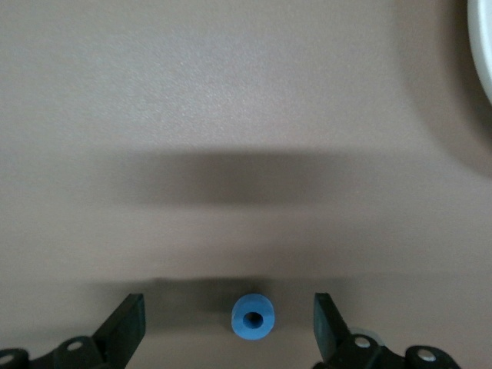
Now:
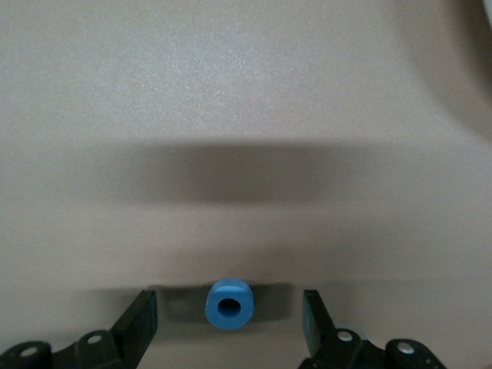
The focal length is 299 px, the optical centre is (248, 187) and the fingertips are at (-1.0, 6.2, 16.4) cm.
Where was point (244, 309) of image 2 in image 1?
[265, 321]
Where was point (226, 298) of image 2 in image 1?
[250, 312]
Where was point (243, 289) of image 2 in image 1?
[265, 303]
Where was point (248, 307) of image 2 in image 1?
[269, 320]
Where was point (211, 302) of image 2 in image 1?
[237, 315]
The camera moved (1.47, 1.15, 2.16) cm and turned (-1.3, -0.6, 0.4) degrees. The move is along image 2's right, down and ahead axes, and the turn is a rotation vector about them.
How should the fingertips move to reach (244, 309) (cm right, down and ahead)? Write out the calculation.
Same point in image 1: (265, 321)
Lens distortion: small
Without the rotation = (265, 321) rotated by (1.3, 0.6, -0.4) degrees = (269, 313)
Disparity in x = 269 − 244 = 25 px
Pixels from centre = 269 − 248 = 21 px
Depth = (focal length × move right − pixels from centre × move ahead) ÷ disparity = (299 × 1.47 − 21 × 2.16) ÷ 25 = (439.53 − 45.36) ÷ 25 = 394.17 ÷ 25 = 15.8 cm
Right of the camera = (x − centre x) × depth ÷ focal length = (244 − 248) × 15.8 ÷ 299 = -0.2 cm
Down from the camera = (y − centre y) × depth ÷ focal length = (309 − 187) × 15.8 ÷ 299 = 6.4 cm
From the fingertips = (right, down, depth) − fingertips = (-0.2, 6.4, 15.8) − (-1.0, 6.2, 16.4) = (0.8, 0.2, -0.6) cm
Between the fingers? yes
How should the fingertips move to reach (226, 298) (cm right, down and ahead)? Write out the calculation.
Same point in image 1: (250, 312)
Lens distortion: small
Without the rotation = (250, 312) rotated by (1.3, 0.6, -0.4) degrees = (254, 304)
Disparity in x = 254 − 226 = 28 px
Pixels from centre = 254 − 248 = 6 px
Depth = (focal length × move right − pixels from centre × move ahead) ÷ disparity = (299 × 1.47 − 6 × 2.16) ÷ 28 = (439.53 − 12.96) ÷ 28 = 426.57 ÷ 28 = 15.2 cm
Right of the camera = (x − centre x) × depth ÷ focal length = (226 − 248) × 15.2 ÷ 299 = -1.1 cm
Down from the camera = (y − centre y) × depth ÷ focal length = (298 − 187) × 15.2 ÷ 299 = 5.6 cm
From the fingertips = (right, down, depth) − fingertips = (-1.1, 5.6, 15.2) − (-1.0, 6.2, 16.4) = (-0.1, -0.6, -1.2) cm
Between the fingers? yes
